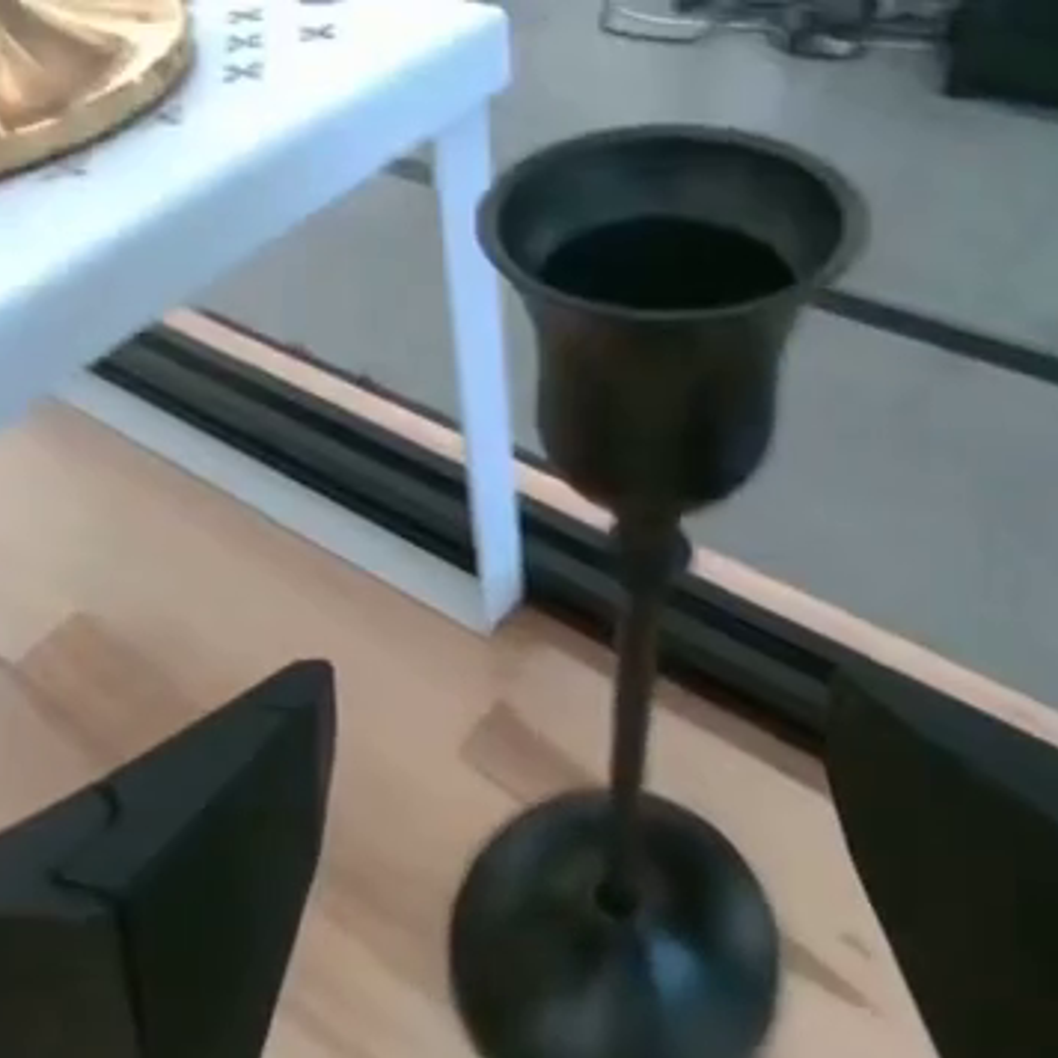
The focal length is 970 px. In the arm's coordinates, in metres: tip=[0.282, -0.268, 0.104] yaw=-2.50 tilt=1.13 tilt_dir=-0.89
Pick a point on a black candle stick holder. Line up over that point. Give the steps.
Black candle stick holder: at (664, 233)
Going straight down, the gripper lands at: (581, 1016)
Offset right in the image ≈ 0.009 m
Offset up in the image ≈ 0.022 m
Image right, in the arm's axes = (cos(yaw), sin(yaw)) = (cos(-2.50), sin(-2.50)) = (-0.801, -0.598)
Image up, in the arm's axes = (-sin(yaw), cos(yaw)) = (0.598, -0.801)
Move = offset right · image right + offset up · image up = 0.009 · (-0.801, -0.598) + 0.022 · (0.598, -0.801) = (0.006, -0.023) m
New position = tip + move = (0.282, -0.268) + (0.006, -0.023) = (0.288, -0.291) m
Length of the move = √(0.006² + (-0.023)²) = 0.024 m
Lined up before the move (within 0.02 m)? 0.024 ≥ 0.02, so no
